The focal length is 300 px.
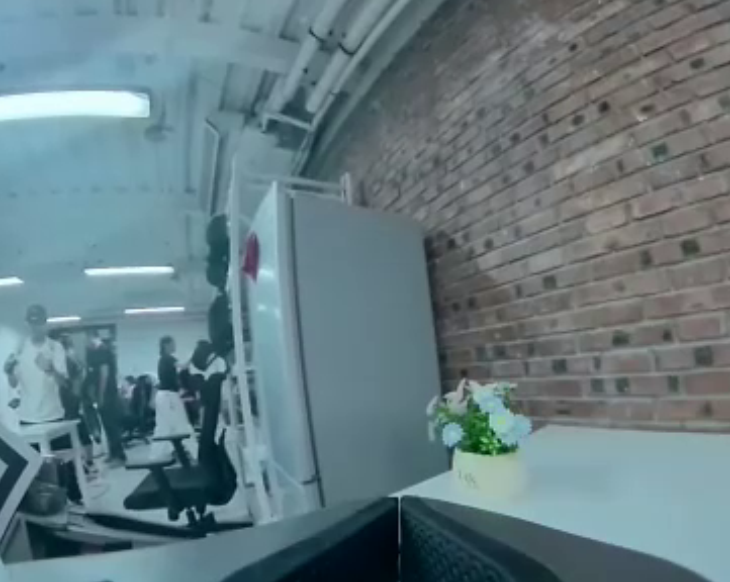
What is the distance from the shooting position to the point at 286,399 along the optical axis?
2.586ft

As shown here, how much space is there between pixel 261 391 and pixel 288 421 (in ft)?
1.017

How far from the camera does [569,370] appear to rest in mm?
669

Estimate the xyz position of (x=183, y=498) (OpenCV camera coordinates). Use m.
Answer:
(-0.946, 0.976, 1.207)

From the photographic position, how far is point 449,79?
109.7 cm

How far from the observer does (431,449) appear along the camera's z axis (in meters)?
0.919

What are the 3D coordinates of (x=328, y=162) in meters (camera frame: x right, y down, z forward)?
(-0.256, -0.876, 2.069)

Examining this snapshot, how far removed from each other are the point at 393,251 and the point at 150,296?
4143mm

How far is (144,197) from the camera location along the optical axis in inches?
110.05

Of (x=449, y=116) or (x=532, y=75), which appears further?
(x=449, y=116)

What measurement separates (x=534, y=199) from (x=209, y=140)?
6.909 feet

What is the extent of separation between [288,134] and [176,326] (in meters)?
3.169

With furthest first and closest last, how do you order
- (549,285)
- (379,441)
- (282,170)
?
(282,170) > (379,441) > (549,285)

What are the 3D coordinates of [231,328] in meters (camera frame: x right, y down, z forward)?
(-0.656, 0.168, 1.454)

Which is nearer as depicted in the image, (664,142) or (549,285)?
(664,142)

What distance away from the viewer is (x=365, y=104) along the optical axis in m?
1.673

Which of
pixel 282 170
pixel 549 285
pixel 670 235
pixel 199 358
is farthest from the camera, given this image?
pixel 282 170

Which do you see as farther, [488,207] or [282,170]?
[282,170]

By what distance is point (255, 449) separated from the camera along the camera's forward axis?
111.8cm

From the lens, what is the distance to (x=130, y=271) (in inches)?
137.84

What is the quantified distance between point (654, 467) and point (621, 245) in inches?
19.70

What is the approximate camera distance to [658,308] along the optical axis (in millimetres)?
495

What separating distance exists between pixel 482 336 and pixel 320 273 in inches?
21.60
